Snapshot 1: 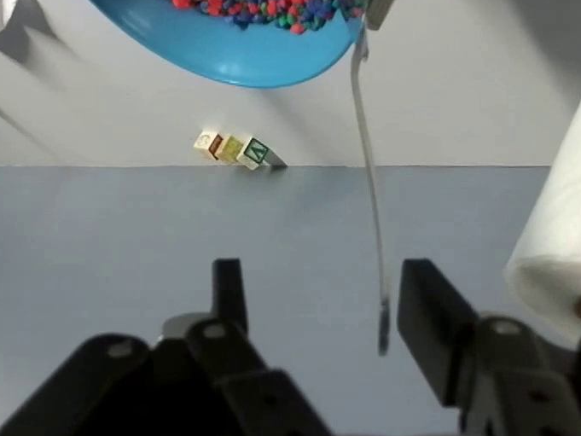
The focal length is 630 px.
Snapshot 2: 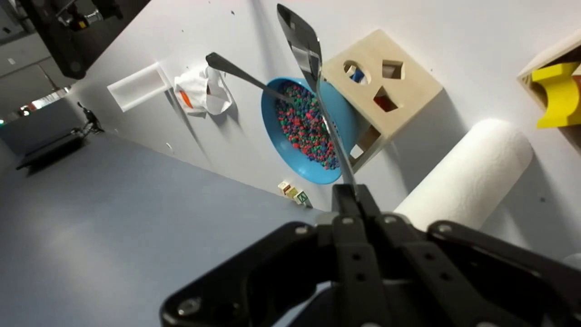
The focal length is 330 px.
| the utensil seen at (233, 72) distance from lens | 50.3 cm |
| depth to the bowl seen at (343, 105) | 46.4 cm |
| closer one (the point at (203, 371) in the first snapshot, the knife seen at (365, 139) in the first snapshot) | The point at (203, 371) in the first snapshot |
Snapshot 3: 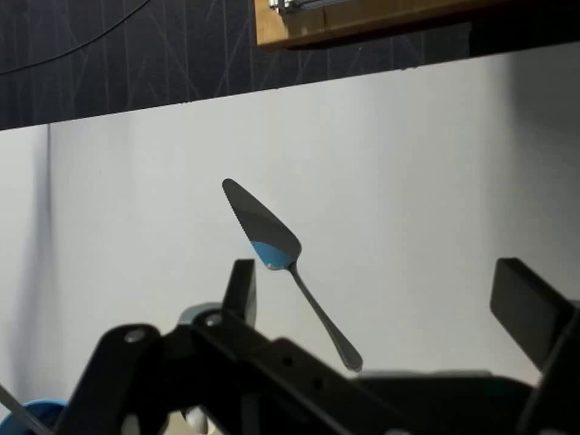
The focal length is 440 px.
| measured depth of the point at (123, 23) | 188.3 cm |
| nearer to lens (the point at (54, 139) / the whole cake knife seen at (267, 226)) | The whole cake knife seen at (267, 226) |
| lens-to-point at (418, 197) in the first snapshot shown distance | 72.5 cm |
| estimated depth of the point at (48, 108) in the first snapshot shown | 117.8 cm |
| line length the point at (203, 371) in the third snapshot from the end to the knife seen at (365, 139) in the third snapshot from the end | 63.4 cm |
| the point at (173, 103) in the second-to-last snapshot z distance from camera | 155.6 cm |
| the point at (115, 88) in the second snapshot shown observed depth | 132.2 cm |
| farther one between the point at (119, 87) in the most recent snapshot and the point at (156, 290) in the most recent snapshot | The point at (119, 87) in the most recent snapshot |
